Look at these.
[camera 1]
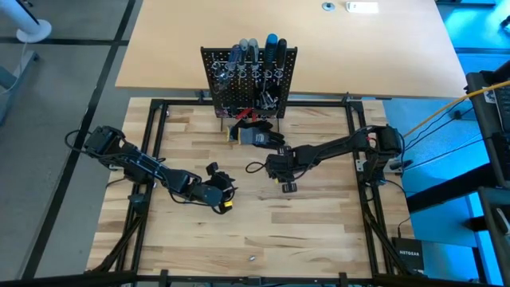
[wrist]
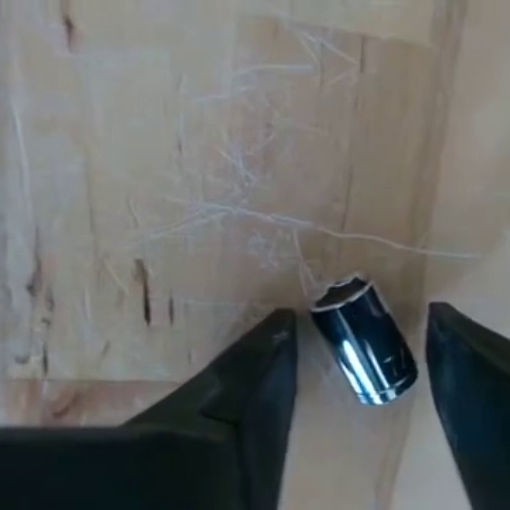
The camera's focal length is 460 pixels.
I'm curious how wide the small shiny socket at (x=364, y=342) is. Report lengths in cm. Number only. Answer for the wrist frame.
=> 1.5
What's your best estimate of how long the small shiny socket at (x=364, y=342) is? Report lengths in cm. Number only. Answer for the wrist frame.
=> 2.9
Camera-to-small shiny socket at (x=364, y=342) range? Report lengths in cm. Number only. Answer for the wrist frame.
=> 9.9
